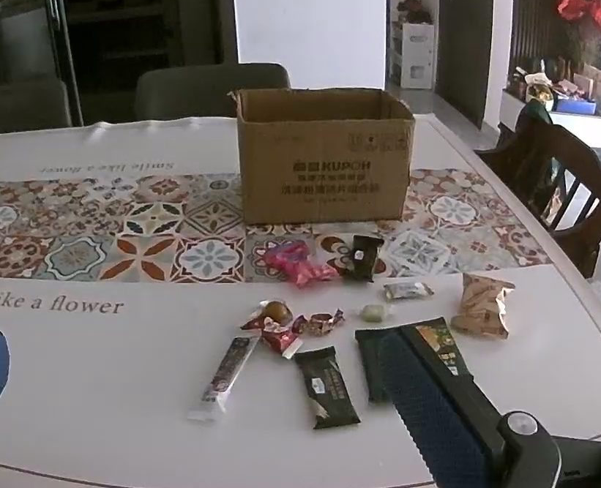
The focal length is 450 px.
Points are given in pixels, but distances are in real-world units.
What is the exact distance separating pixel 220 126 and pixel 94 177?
0.312 metres

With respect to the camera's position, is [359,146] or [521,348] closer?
[521,348]

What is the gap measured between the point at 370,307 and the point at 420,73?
12.141ft

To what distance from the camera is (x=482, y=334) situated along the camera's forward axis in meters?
0.453

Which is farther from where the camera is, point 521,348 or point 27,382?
point 521,348

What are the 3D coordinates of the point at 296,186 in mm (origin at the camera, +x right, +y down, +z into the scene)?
(-5, -74, 581)

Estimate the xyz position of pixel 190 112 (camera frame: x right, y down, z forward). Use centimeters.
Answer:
(-24.7, -30.4, 98.3)

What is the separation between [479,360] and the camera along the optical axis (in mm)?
424

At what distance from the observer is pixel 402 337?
4.44 inches

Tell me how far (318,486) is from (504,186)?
605 mm

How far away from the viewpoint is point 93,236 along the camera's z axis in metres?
0.577

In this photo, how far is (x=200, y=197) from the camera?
67.2 cm

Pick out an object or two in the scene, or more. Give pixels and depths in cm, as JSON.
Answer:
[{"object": "long white stick packet", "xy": [227, 379], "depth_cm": 38.4}]

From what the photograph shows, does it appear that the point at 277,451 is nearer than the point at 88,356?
Yes

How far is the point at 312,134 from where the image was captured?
0.540m

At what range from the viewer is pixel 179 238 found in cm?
58.2

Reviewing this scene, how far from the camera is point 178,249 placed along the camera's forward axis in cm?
56.1

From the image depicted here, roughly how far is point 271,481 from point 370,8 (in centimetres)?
166.3
